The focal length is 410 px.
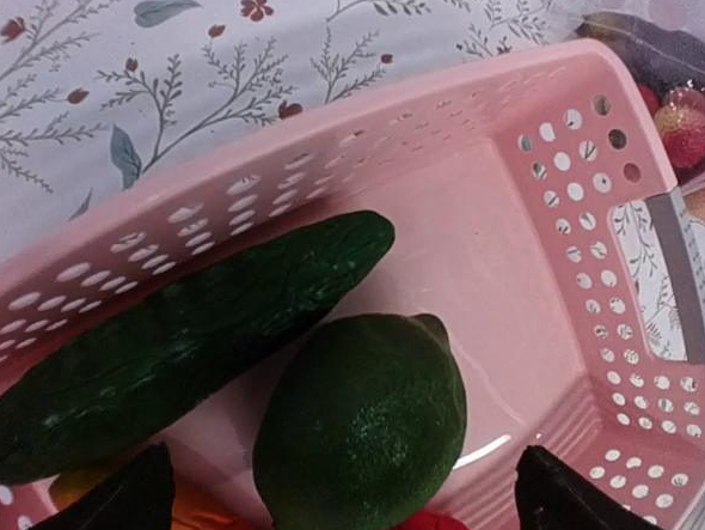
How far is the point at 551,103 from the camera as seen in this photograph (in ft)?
0.493

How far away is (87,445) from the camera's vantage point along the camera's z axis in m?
0.098

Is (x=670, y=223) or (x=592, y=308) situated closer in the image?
(x=670, y=223)

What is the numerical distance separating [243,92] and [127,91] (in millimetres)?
52

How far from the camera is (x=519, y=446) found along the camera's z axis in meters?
0.185

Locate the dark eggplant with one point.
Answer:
(658,47)

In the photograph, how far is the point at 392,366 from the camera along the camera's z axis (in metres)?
0.108

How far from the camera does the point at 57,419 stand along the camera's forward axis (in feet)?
0.304

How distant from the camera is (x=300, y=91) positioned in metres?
0.170

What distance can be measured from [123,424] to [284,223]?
0.094 metres

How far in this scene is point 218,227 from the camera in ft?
0.377

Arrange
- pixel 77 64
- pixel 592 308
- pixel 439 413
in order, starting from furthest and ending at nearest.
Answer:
pixel 592 308 → pixel 77 64 → pixel 439 413

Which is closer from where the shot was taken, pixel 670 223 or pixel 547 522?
pixel 547 522

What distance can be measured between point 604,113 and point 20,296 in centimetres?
19.6

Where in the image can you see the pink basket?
(587, 286)

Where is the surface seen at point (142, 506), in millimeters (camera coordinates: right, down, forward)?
(-48, 56, 74)

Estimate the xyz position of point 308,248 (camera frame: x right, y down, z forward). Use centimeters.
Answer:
(-1.4, -0.5, 12.9)

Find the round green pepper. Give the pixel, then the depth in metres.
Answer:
(360,422), 0.102 metres

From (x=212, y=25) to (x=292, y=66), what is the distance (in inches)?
1.73

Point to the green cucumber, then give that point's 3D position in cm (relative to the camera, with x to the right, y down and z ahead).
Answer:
(182,346), at (-5.0, 2.4, 11.0)

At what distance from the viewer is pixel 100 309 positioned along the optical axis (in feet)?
0.407
